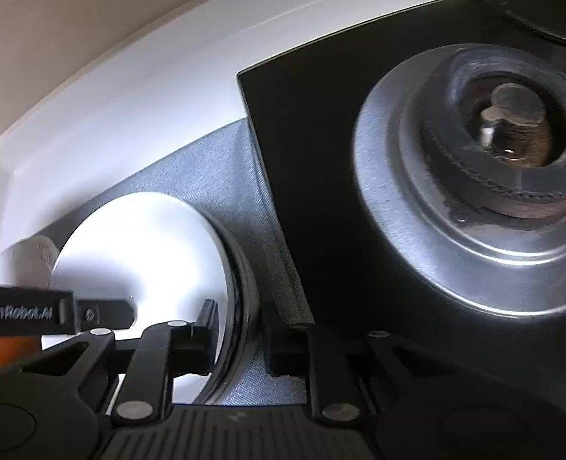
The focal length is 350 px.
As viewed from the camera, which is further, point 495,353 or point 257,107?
point 257,107

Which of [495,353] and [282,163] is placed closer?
[495,353]

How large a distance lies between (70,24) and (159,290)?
0.304 meters

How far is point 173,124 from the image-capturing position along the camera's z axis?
0.288 meters

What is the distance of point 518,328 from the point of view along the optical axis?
0.465 feet

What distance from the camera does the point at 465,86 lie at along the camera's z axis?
0.167 m

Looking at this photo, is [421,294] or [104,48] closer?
[421,294]

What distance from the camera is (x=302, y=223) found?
204mm

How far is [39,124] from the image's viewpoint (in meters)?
0.346

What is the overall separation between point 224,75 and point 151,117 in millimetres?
79

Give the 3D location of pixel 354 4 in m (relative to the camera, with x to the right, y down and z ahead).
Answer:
(0.073, -0.207, 0.276)

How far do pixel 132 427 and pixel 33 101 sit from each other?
436 millimetres

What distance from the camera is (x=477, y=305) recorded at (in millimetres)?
152

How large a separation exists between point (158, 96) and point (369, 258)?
0.258 m

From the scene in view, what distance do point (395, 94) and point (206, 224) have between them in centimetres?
15.1

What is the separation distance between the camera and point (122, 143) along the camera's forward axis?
303 millimetres

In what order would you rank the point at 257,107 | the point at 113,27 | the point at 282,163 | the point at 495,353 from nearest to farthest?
the point at 495,353
the point at 282,163
the point at 257,107
the point at 113,27

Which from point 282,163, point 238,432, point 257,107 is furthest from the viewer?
point 257,107

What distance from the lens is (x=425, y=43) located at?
229 mm

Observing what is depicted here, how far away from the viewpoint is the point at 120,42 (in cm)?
30.9

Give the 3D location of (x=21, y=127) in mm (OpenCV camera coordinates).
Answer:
(-326, -131, 342)

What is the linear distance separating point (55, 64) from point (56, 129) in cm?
8.8

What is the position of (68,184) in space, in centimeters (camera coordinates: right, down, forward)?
(-21.9, -4.7, 31.3)
